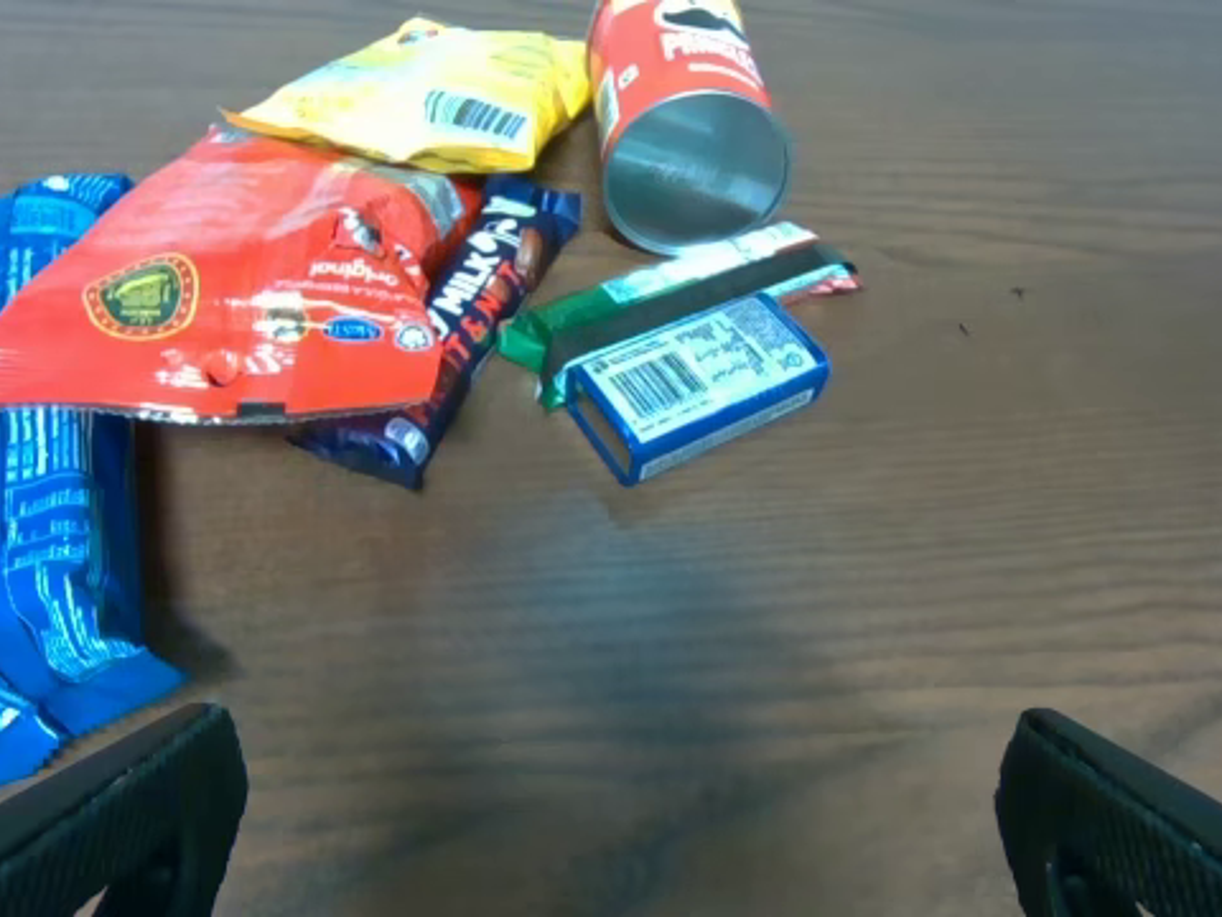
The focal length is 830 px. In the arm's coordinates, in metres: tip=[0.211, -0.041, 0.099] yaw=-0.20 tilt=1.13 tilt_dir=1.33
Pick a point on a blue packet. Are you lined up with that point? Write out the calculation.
Blue packet: at (39, 666)
Where the gripper would land, going straight down: below the image
Gap right in the image ≈ -0.116 m
Gap up in the image ≈ 0.041 m
Image right, in the arm's axes = (cos(yaw), sin(yaw)) = (cos(-0.20), sin(-0.20)) = (0.980, -0.199)
Image up, in the arm's axes = (-sin(yaw), cos(yaw)) = (0.199, 0.980)
Move = gap right × image right + gap up × image up = -0.116 × (0.980, -0.199) + 0.041 × (0.199, 0.980) = (-0.106, 0.063) m
Goal = tip + move = (0.211, -0.041) + (-0.106, 0.063) = (0.105, 0.022) m
Distance to move = √((-0.106)² + 0.063²) = 0.123 m
Lined up (within 0.02 m)? 0.123 ≥ 0.02, so no
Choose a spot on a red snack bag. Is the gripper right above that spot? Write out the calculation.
Red snack bag: at (227, 309)
Where the gripper would land, going straight down: below the image
Gap right in the image ≈ -0.096 m
Gap up in the image ≈ 0.130 m
Image right, in the arm's axes = (cos(yaw), sin(yaw)) = (cos(-0.20), sin(-0.20)) = (0.980, -0.199)
Image up, in the arm's axes = (-sin(yaw), cos(yaw)) = (0.199, 0.980)
Move = gap right × image right + gap up × image up = -0.096 × (0.980, -0.199) + 0.130 × (0.199, 0.980) = (-0.068, 0.147) m
Goal = tip + move = (0.211, -0.041) + (-0.068, 0.147) = (0.143, 0.106) m
Distance to move = √((-0.068)² + 0.147²) = 0.162 m
Lined up (within 0.02 m)? 0.162 ≥ 0.02, so no
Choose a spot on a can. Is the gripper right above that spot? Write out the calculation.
Can: at (691, 128)
Where the gripper would land, going straight down: below the image
Gap right in the image ≈ 0.030 m
Gap up in the image ≈ 0.228 m
Image right, in the arm's axes = (cos(yaw), sin(yaw)) = (cos(-0.20), sin(-0.20)) = (0.980, -0.199)
Image up, in the arm's axes = (-sin(yaw), cos(yaw)) = (0.199, 0.980)
Move = gap right × image right + gap up × image up = 0.030 × (0.980, -0.199) + 0.228 × (0.199, 0.980) = (0.075, 0.217) m
Goal = tip + move = (0.211, -0.041) + (0.075, 0.217) = (0.286, 0.176) m
Distance to move = √(0.075² + 0.217²) = 0.230 m
Lined up (within 0.02 m)? 0.230 ≥ 0.02, so no
